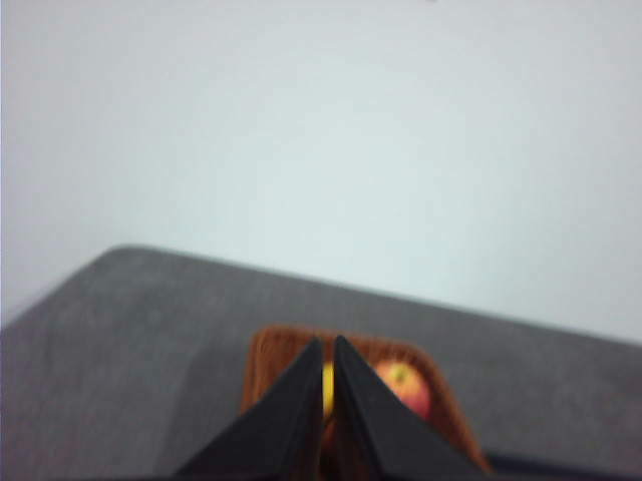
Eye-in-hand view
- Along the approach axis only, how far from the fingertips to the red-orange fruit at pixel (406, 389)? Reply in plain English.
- The axial distance from the jaws to the red-orange fruit at pixel (406, 389) is 226 millimeters.
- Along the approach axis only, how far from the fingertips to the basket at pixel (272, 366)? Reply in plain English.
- The axial distance from the jaws to the basket at pixel (272, 366) is 275 millimeters.
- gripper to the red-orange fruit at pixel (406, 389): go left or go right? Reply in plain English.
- Compared with the jaws, the red-orange fruit at pixel (406, 389) is off to the right.
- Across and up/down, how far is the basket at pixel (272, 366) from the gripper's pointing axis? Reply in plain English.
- The in-plane displacement from the gripper axis to the basket at pixel (272, 366) amounts to 57 millimeters left and 204 millimeters down.
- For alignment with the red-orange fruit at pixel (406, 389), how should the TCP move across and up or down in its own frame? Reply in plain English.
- Aligning the claw with the red-orange fruit at pixel (406, 389) in the gripper's own frame takes 68 millimeters right and 192 millimeters down.
